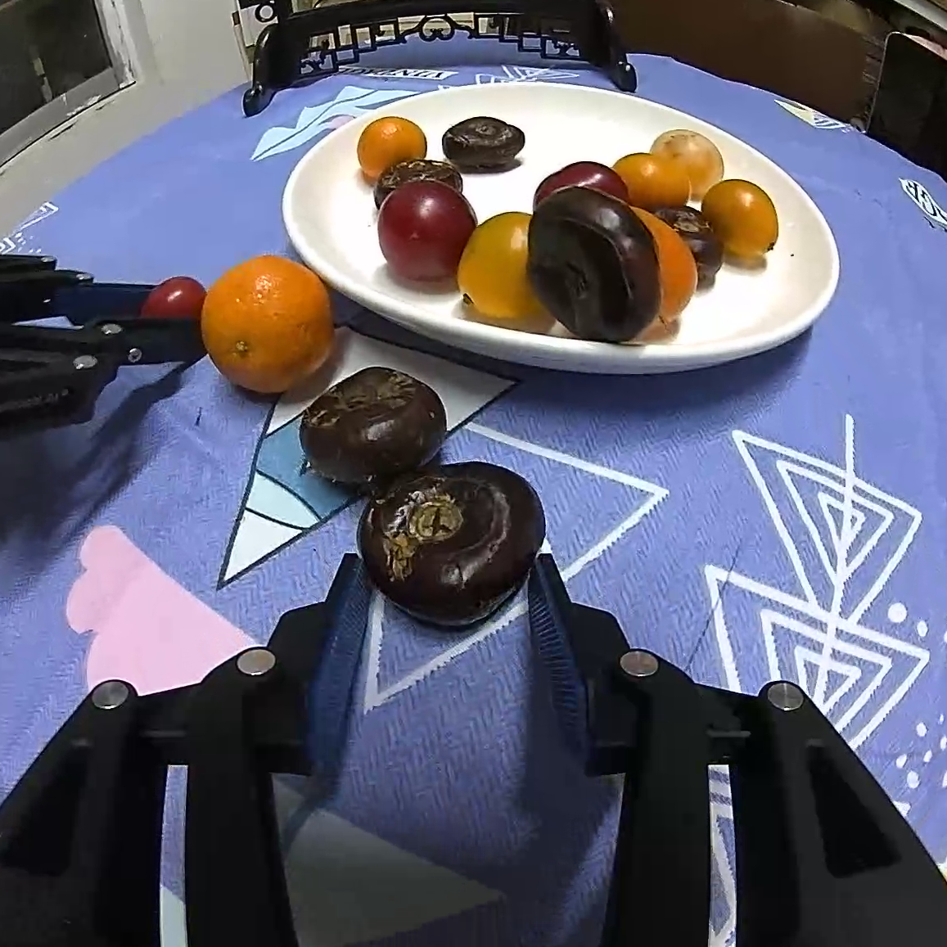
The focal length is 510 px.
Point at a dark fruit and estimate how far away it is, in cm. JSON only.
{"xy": [448, 538], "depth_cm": 11.4}
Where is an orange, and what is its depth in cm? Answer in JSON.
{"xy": [267, 317], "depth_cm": 14.3}
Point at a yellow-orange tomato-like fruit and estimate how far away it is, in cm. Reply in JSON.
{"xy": [740, 213], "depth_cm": 17.4}
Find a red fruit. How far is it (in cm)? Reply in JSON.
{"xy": [426, 221], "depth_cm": 16.3}
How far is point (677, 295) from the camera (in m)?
0.148
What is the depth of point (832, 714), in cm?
9.3
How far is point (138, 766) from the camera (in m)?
0.054
